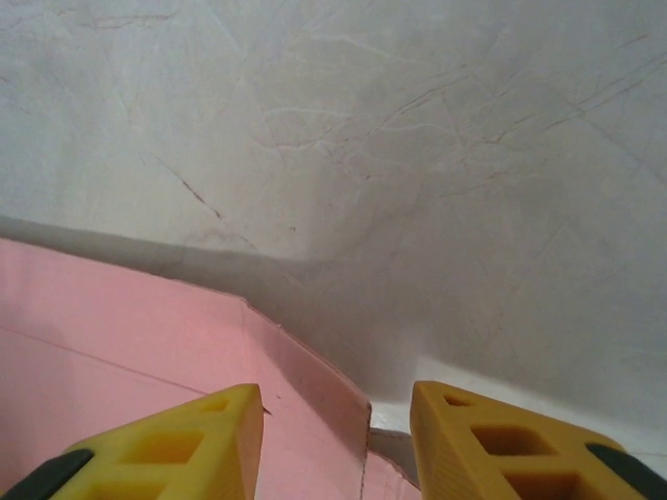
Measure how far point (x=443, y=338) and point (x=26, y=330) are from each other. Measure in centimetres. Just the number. 15.8
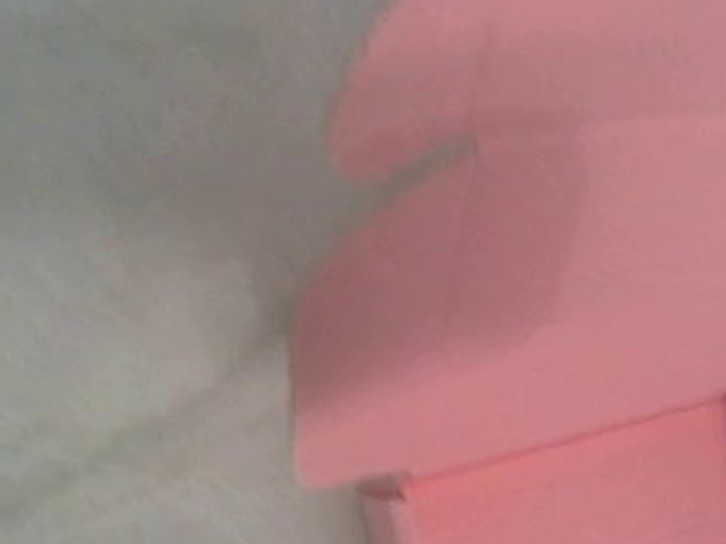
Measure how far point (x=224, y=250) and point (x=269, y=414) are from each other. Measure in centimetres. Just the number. 5.2
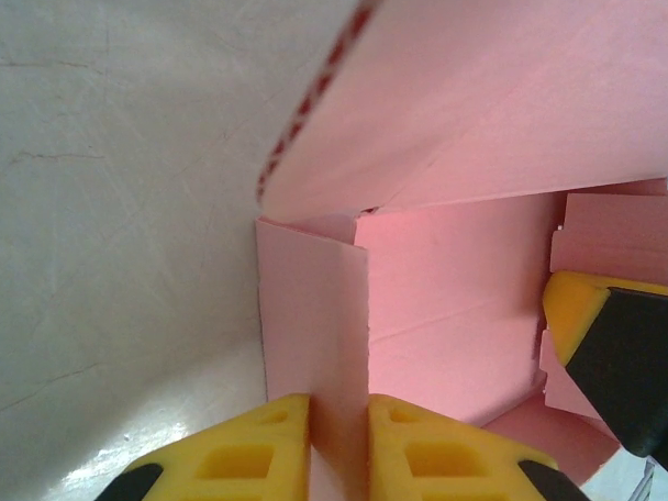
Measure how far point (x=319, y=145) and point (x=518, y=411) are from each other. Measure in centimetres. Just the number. 17.2
